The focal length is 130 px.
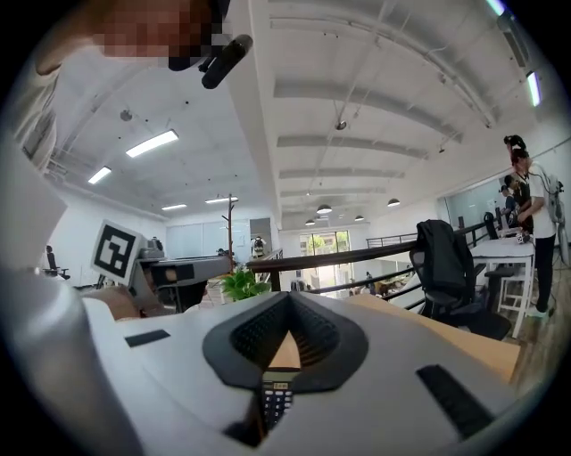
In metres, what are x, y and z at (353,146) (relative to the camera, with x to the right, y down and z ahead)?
(1.789, -2.209, 3.197)

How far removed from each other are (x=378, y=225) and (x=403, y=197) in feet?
6.852

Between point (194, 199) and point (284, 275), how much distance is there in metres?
5.629

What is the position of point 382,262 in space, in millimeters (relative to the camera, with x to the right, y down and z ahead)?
(5156, 1980, 6464)

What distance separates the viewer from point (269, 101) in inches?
77.65

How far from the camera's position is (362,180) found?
5.178 metres

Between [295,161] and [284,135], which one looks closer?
[284,135]

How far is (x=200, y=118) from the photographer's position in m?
2.028

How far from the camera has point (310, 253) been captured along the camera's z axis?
21.973ft

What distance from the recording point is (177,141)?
2.409 m

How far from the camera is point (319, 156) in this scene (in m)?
3.826

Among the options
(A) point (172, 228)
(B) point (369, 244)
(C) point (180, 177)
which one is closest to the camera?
(C) point (180, 177)

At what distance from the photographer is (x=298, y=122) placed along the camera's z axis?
256.9cm

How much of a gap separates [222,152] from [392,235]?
763.6 centimetres

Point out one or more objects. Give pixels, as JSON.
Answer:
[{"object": "calculator", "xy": [276, 401]}, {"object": "office chair", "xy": [446, 267]}]

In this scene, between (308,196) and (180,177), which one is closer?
(180,177)

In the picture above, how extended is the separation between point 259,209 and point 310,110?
423.8cm

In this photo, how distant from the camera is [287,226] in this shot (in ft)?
23.088
